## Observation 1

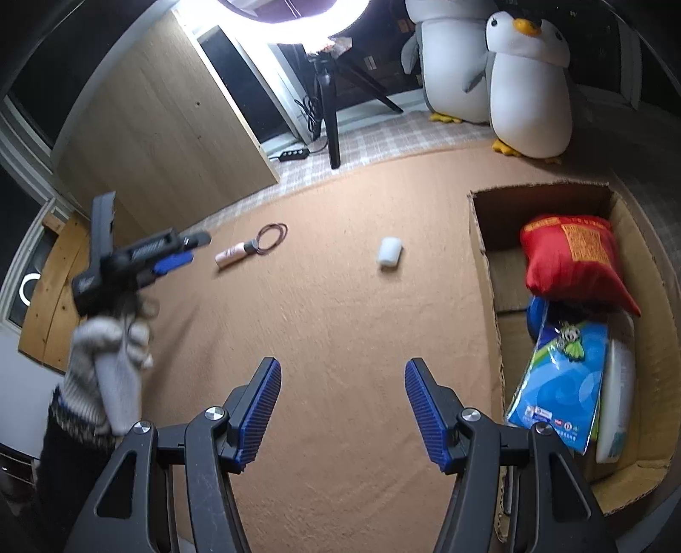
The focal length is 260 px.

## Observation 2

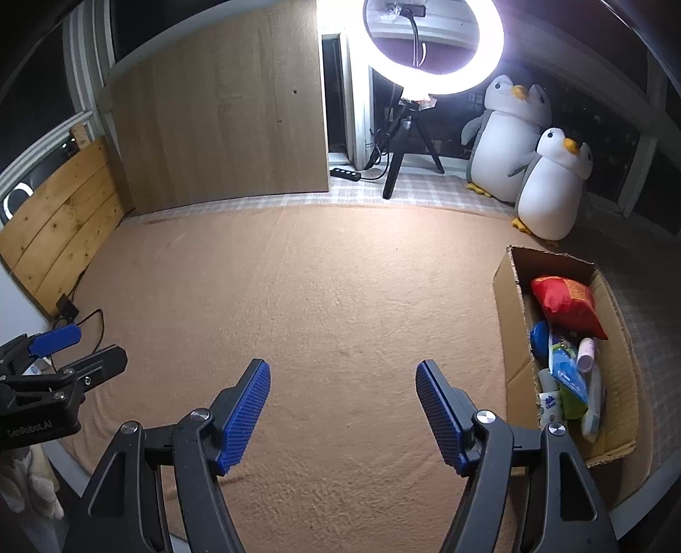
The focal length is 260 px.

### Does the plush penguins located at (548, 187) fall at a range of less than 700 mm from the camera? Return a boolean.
True

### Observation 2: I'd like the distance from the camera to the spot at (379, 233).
About 394 mm

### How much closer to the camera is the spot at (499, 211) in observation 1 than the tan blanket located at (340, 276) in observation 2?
149 mm

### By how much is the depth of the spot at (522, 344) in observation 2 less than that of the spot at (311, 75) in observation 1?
130 mm

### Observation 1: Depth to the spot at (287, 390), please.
About 246 mm

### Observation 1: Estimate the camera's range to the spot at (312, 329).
About 267 mm

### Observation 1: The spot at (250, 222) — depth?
About 400 mm

